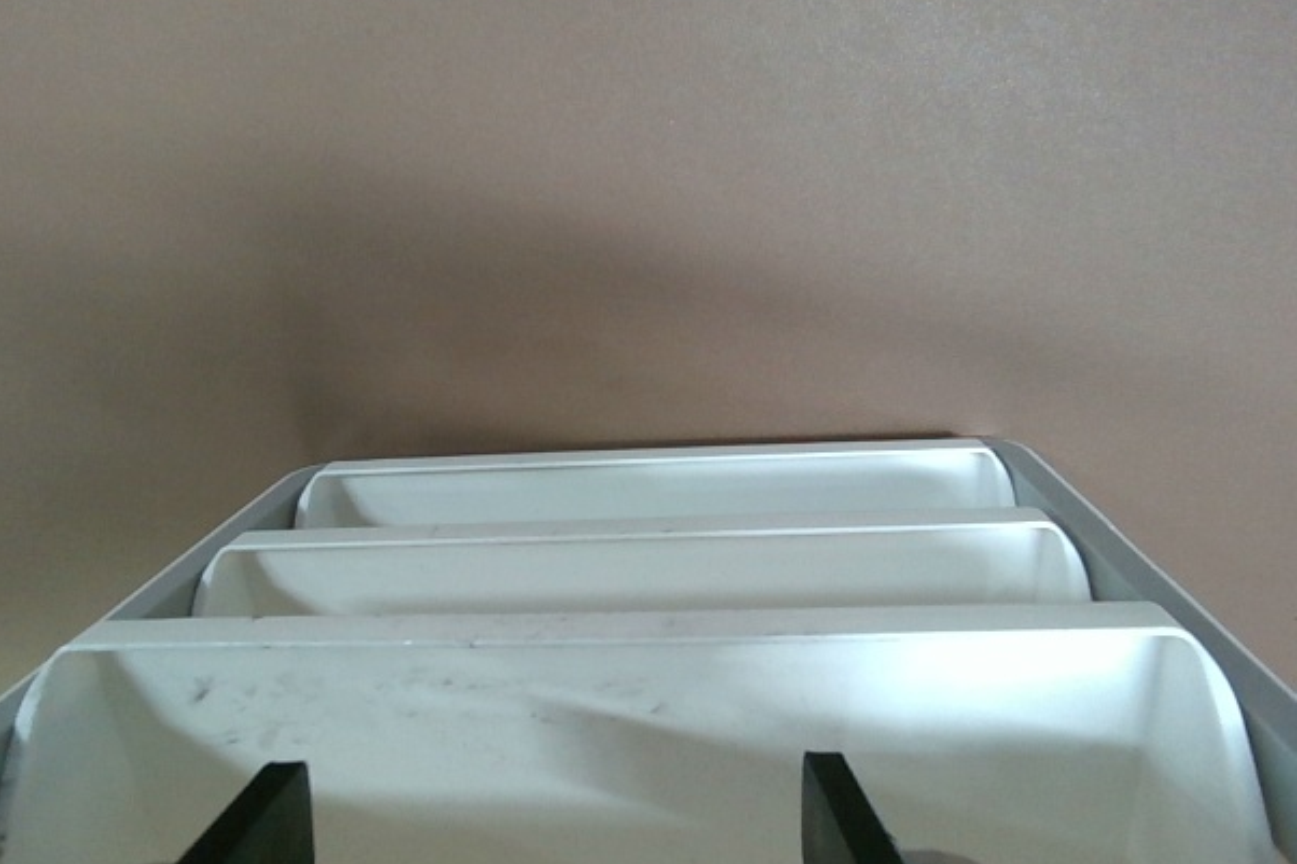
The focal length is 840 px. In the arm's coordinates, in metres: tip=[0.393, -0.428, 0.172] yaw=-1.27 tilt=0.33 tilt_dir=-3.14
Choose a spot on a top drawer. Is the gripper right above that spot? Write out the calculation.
Top drawer: at (608, 729)
Spot straight below the gripper: (579, 693)
Error right in the image: about 0.007 m
Error up in the image: about -0.009 m
Image right, in the arm's axes = (cos(yaw), sin(yaw)) = (cos(-1.27), sin(-1.27)) = (0.296, -0.955)
Image up, in the arm's axes = (-sin(yaw), cos(yaw)) = (0.955, 0.296)
Move = error right * image right + error up * image up = 0.007 * (0.296, -0.955) + (-0.009) * (0.955, 0.296) = (-0.007, -0.009) m
Target = tip + move = (0.393, -0.428) + (-0.007, -0.009) = (0.386, -0.437) m
Length of the move = sqrt((-0.007)^2 + (-0.009)^2) = 0.011 m
Lined up (within 0.02 m)? 0.011 < 0.02, so yes
